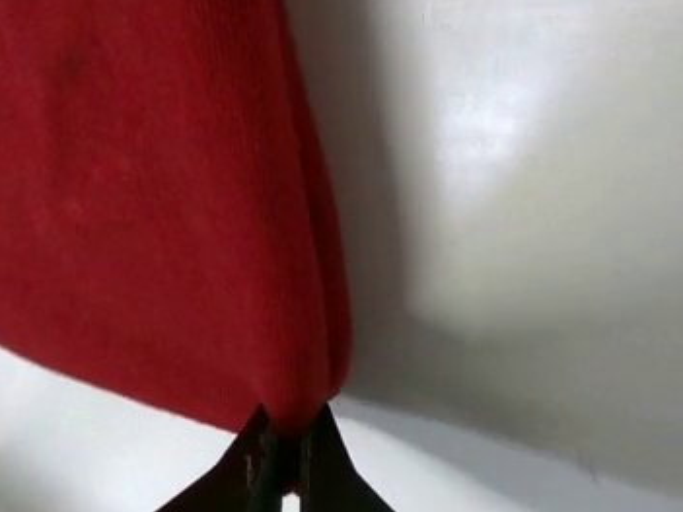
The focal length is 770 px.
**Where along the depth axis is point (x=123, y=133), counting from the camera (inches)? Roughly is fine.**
5 inches.

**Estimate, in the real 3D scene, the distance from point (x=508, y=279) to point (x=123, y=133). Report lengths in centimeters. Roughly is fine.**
Close to 7 centimeters.

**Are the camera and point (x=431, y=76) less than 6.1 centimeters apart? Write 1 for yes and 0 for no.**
0

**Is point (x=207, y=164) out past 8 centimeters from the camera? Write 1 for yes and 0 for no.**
1

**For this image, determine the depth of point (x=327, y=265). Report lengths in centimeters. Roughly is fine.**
Approximately 13 centimeters.

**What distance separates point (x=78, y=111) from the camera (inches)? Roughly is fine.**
Depth: 6 inches.

